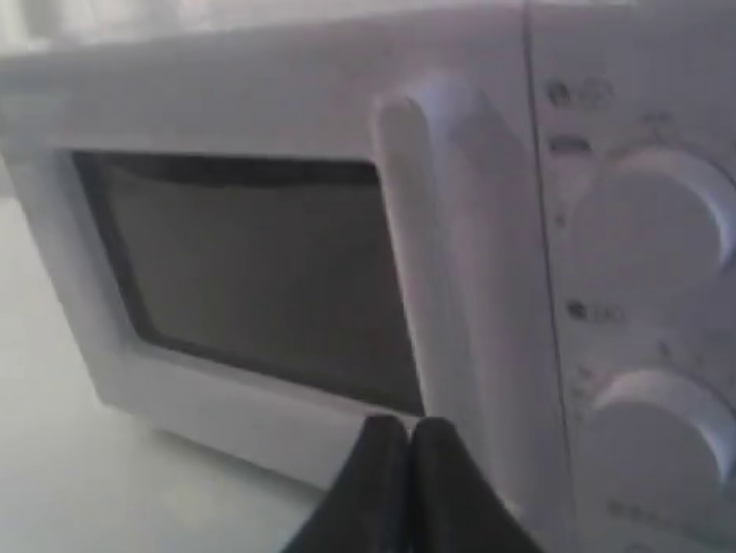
distance from camera to the surface at <124, 369>: 481mm.
the surface at <356, 415> distance to camera: 350mm.
the microwave at <420, 287> camera distance: 263mm.
distance from camera to the handle at <439, 225>: 248mm.
